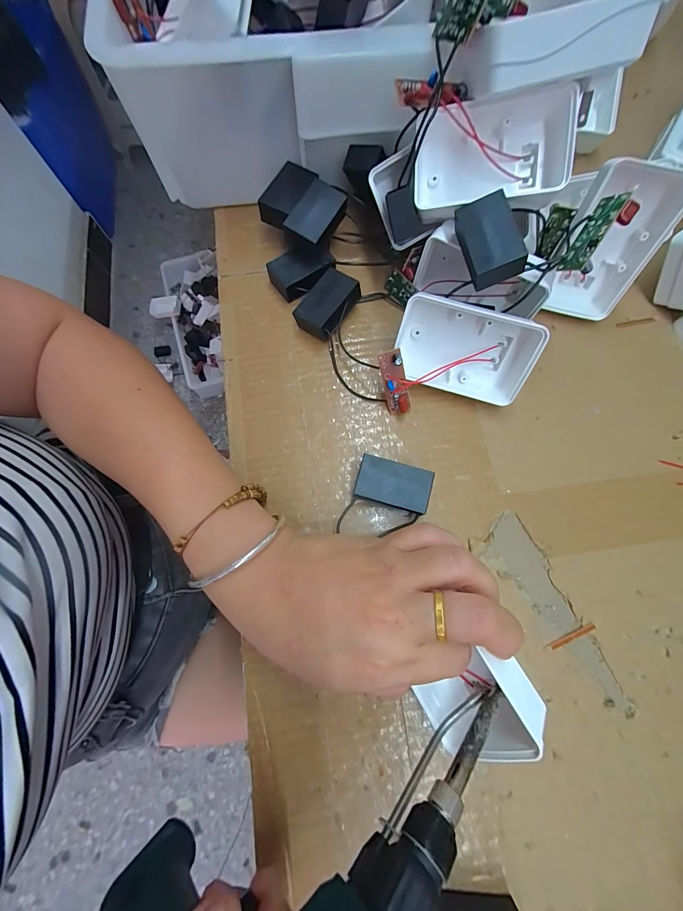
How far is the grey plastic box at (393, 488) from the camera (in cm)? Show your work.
Edge pixels: (357, 475), (430, 495)
Actual size ≈ 5.0 cm
Size in the image = √((430 − 357)² + (495 − 475)²) = 76 px
Focal length ≈ 330 px
Depth = focal length × actual size / size in the image = 330 × 5.0 / 76 = 21.7 cm
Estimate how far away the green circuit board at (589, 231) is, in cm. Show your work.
Edge pixels: (614, 195), (564, 270)
Actual size ≈ 5.2 cm
Size in the image = √((614 − 564)² + (270 − 195)²) = 90 px
Depth = focal length × actual size / size in the image = 330 × 5.2 / 90 = 19.1 cm
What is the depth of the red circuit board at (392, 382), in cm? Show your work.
Edge pixels: (389, 351), (401, 414)
Actual size ≈ 4.5 cm
Size in the image = √((401 − 389)² + (414 − 351)²) = 64 px
Depth = focal length × actual size / size in the image = 330 × 4.5 / 64 = 23.2 cm
